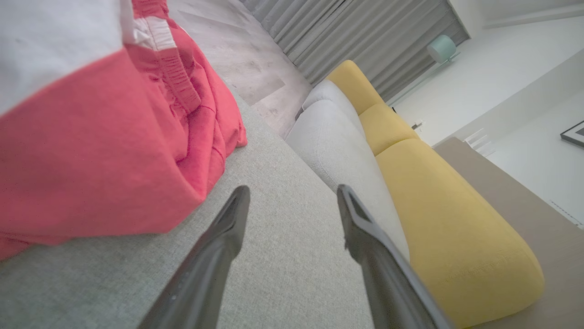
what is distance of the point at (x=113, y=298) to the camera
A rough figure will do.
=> roughly 12 cm
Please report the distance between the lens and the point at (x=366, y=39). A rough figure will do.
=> roughly 317 cm
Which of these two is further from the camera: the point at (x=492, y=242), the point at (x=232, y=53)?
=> the point at (x=232, y=53)
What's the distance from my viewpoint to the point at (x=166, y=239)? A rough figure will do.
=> roughly 16 cm
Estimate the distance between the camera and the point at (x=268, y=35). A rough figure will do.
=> roughly 318 cm
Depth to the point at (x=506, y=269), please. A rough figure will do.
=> roughly 66 cm
